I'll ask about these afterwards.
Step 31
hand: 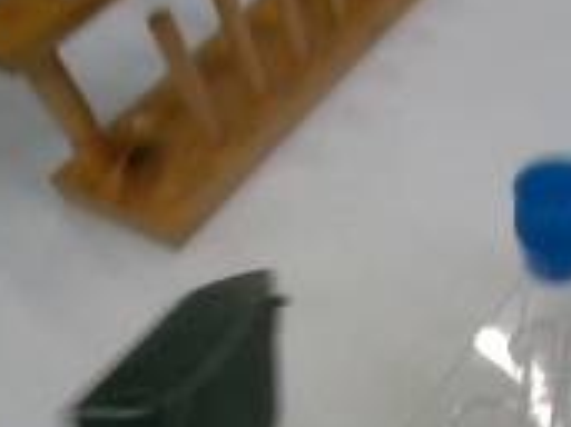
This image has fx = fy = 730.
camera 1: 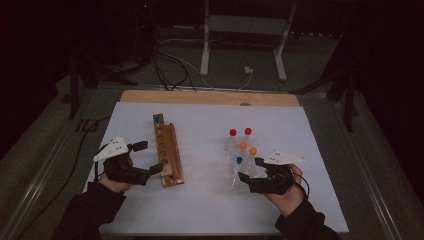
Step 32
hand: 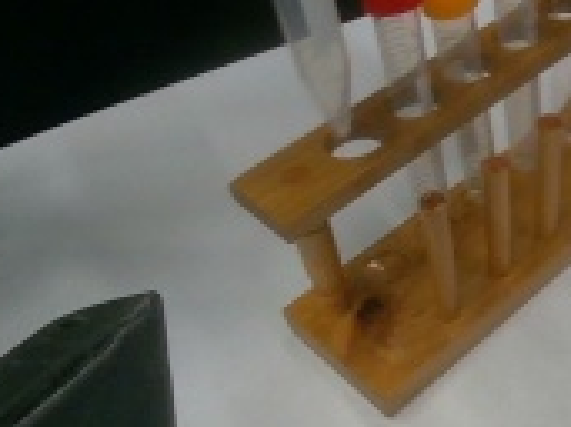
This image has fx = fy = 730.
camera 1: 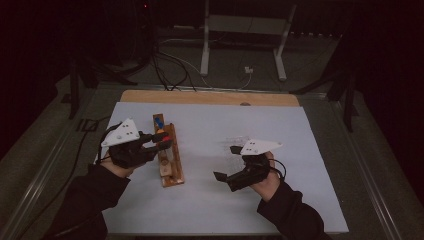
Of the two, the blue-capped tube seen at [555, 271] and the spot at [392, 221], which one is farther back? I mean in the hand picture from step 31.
The farther one is the spot at [392, 221].
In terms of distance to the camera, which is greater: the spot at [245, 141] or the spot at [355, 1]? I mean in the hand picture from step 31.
The spot at [355, 1] lies farther out.
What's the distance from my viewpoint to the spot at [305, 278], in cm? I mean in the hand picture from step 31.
Depth: 27.4 cm.
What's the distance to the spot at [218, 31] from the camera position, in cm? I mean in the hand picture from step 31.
The camera is 37.6 cm from the spot at [218, 31].
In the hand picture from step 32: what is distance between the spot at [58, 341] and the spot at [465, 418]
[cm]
Approximately 21.3 cm.
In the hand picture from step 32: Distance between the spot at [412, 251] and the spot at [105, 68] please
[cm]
The distance is about 67.7 cm.
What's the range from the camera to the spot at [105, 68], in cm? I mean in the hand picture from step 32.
The camera is 91.7 cm from the spot at [105, 68].
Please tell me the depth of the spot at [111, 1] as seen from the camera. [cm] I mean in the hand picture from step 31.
28.4 cm.
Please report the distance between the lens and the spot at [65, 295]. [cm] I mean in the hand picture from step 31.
30.1 cm, roughly.
